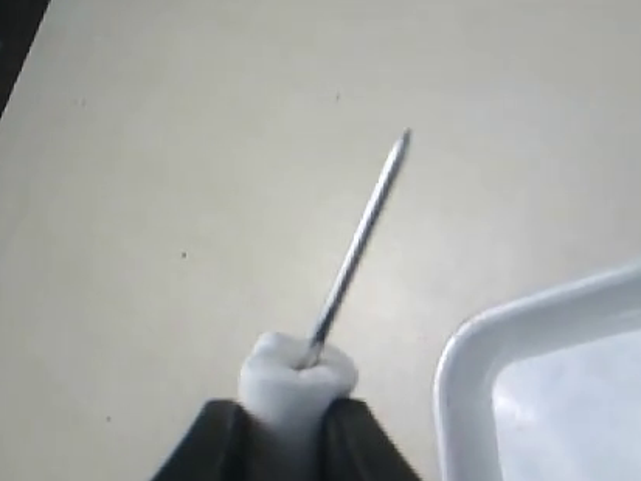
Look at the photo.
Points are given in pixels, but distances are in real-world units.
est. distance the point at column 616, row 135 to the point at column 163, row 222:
28 centimetres
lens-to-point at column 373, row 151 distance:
36 centimetres
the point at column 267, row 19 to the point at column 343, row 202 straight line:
15 centimetres
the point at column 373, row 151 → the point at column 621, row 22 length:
12 centimetres
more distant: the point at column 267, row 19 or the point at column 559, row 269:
the point at column 267, row 19
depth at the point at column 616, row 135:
27 centimetres
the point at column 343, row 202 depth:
36 centimetres
